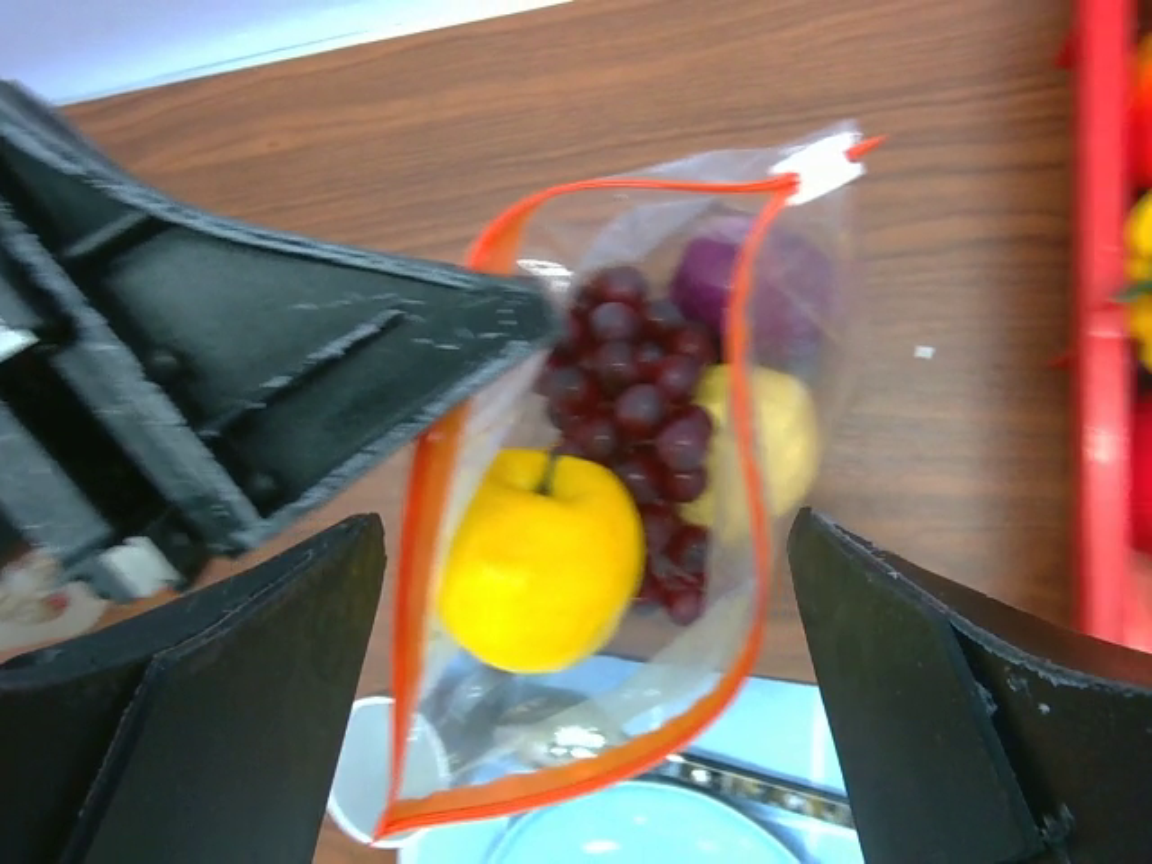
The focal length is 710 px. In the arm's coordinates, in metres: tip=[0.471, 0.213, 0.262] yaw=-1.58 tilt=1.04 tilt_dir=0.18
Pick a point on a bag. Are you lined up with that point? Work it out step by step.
Bag: at (490, 602)
Going straight down, the gripper lands at: (726, 532)
Gap right in the image ~ -0.047 m
Gap up in the image ~ -0.021 m
Image right, in the arm's axes = (cos(yaw), sin(yaw)) = (cos(-1.58), sin(-1.58)) = (-0.009, -1.000)
Image up, in the arm's axes = (-sin(yaw), cos(yaw)) = (1.000, -0.009)
Move = gap right * image right + gap up * image up = -0.047 * (-0.009, -1.000) + (-0.021) * (1.000, -0.009) = (-0.021, 0.047) m
Goal = tip + move = (0.471, 0.213) + (-0.021, 0.047) = (0.450, 0.260) m
Length of the move = sqrt((-0.021)**2 + 0.047**2) = 0.051 m
Lined up (within 0.02 m)? 0.051 >= 0.02, so no
